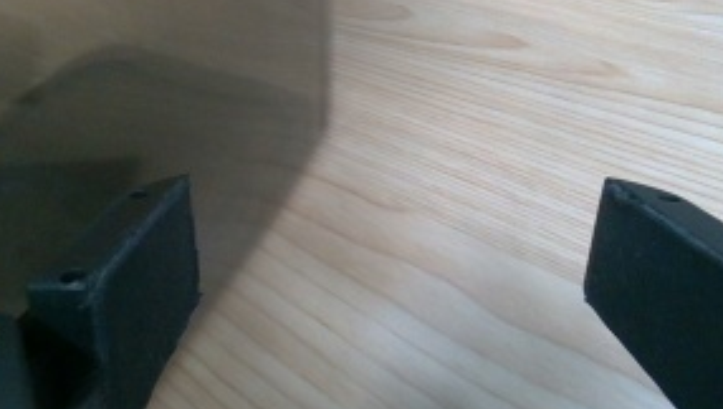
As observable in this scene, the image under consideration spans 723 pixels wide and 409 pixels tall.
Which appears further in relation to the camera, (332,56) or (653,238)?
(332,56)

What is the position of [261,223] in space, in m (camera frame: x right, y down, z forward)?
(-0.031, 0.006, 0.166)

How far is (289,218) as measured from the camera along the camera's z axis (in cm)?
16.7

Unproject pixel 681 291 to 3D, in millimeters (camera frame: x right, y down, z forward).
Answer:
(44, 12, 78)

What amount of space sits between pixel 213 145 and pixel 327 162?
1.63 inches

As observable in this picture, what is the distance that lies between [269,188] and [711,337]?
0.129m

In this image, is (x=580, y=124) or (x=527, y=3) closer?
(x=580, y=124)

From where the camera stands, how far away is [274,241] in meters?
0.162

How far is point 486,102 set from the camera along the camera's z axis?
195 mm

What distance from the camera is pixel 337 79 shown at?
208 mm

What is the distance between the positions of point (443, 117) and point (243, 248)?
0.082m

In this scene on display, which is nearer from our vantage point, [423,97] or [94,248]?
[94,248]

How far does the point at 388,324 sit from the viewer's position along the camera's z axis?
14.4 cm

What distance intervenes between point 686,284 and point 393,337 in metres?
0.078

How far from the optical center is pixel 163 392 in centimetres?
13.5

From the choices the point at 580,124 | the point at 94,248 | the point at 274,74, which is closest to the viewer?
the point at 94,248

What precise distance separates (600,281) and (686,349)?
0.019 meters

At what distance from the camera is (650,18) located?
221mm

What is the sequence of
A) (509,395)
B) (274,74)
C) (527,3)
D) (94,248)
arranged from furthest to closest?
1. (527,3)
2. (274,74)
3. (509,395)
4. (94,248)

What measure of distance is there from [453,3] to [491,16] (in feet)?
0.060

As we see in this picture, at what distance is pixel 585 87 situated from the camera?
19.7 centimetres

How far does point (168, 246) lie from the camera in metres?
0.084

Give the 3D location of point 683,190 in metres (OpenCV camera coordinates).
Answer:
(0.096, -0.004, 0.167)
